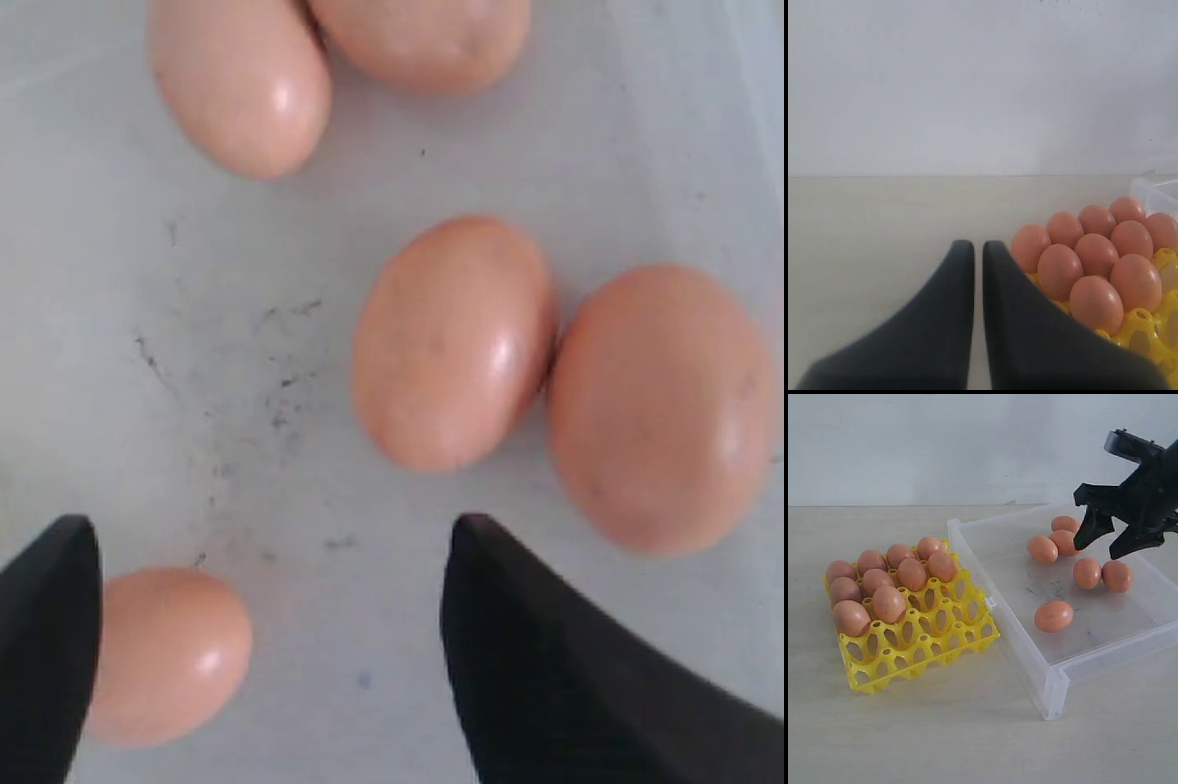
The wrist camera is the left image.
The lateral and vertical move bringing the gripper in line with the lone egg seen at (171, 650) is 23 mm to the left and 59 mm down.
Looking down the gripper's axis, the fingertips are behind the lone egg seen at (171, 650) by 53 mm.
